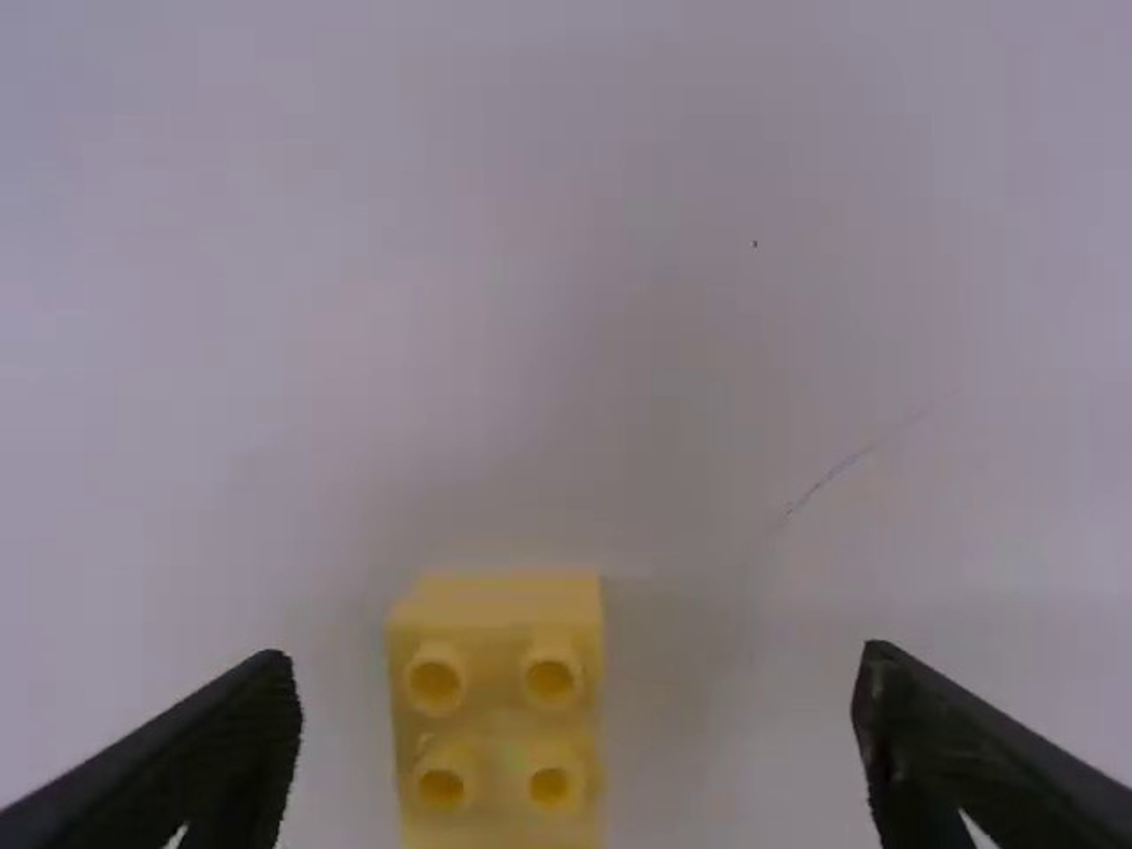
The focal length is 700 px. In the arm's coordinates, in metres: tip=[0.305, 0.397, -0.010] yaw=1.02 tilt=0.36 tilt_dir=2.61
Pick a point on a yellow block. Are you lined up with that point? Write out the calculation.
Yellow block: pixel (499, 699)
Going straight down, the gripper lands at: (573, 686)
Gap right in the picture ≈ -0.009 m
Gap up in the picture ≈ 0.000 m
Picture right, in the arm's axes = (cos(yaw), sin(yaw)) = (cos(1.02), sin(1.02)) = (0.523, 0.852)
Picture up, in the arm's axes = (-sin(yaw), cos(yaw)) = (-0.852, 0.523)
Move = gap right * picture right + gap up * picture up = -0.009 * (0.523, 0.852) + 0.000 * (-0.852, 0.523) = (-0.005, -0.008) m
New position = tip + move = (0.305, 0.397) + (-0.005, -0.008) = (0.300, 0.389) m
Length of the move = sqrt((-0.005)^2 + (-0.008)^2) = 0.009 m
Lined up (within 0.02 m)? 0.009 < 0.02, so yes
